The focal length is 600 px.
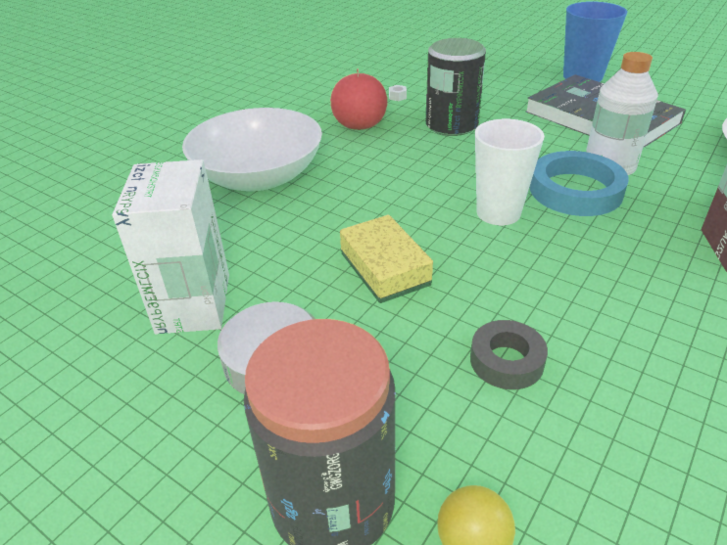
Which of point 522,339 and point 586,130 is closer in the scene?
point 522,339

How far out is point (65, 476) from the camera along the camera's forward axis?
439 mm

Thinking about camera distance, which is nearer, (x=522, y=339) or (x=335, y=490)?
(x=335, y=490)

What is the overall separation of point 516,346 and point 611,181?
0.956 ft

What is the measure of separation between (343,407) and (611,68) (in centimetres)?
88.7

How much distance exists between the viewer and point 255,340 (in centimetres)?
49.1

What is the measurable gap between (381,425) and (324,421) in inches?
1.43

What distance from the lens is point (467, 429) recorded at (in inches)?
18.15

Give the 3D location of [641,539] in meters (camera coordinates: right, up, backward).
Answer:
(0.179, -0.172, -0.393)

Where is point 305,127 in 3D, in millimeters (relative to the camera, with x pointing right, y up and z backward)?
(-75, 186, -773)

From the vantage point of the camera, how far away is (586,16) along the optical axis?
94.0 centimetres

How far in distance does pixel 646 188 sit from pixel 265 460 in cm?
57.4

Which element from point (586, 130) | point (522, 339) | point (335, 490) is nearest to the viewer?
point (335, 490)

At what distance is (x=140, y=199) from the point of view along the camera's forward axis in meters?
0.478

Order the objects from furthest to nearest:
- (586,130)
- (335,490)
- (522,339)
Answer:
(586,130) > (522,339) > (335,490)

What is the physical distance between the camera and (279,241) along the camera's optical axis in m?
0.652

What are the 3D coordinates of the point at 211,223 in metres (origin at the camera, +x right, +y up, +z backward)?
(-0.136, 0.044, -0.539)

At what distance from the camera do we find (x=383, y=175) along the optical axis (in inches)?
29.53

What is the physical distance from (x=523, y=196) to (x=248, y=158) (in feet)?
1.173

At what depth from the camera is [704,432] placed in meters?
0.452

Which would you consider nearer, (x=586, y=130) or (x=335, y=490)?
(x=335, y=490)

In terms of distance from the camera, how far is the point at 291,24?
121.0 centimetres

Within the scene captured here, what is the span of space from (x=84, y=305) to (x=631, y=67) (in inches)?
24.60
